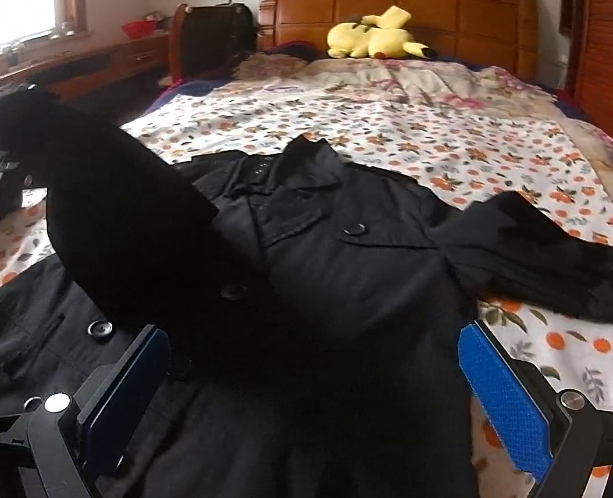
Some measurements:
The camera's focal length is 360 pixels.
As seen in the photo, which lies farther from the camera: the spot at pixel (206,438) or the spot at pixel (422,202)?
the spot at pixel (422,202)
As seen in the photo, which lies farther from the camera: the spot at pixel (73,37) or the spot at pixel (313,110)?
the spot at pixel (73,37)
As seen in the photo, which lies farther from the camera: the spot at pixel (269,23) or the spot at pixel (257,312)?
the spot at pixel (269,23)
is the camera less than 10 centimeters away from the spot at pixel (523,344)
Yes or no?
no
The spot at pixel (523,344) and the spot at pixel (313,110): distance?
about 79 centimeters
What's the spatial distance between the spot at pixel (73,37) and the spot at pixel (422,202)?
about 201 centimeters
